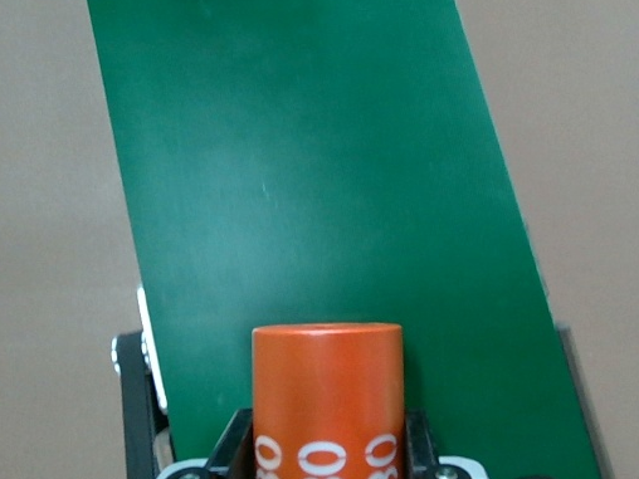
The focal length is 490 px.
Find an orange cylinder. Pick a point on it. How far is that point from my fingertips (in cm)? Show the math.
Where the fingertips would meet: at (332, 434), depth ≈ 16.4 cm
Orange cylinder: at (328, 410), depth ≈ 12.5 cm
Forward = object depth - fingertip depth = 12.5 - 16.4 = -3.9 cm
Right of the fingertips ≈ 0.2 cm
Down from the fingertips ≈ -2.1 cm
Straight-line distance = √(forward² + right² + down²) = √((-3.9)² + 0.2² + (-2.1)²) = 4.4 cm
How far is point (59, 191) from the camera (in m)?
0.253
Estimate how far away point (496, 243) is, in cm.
19.3
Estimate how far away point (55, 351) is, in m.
0.241
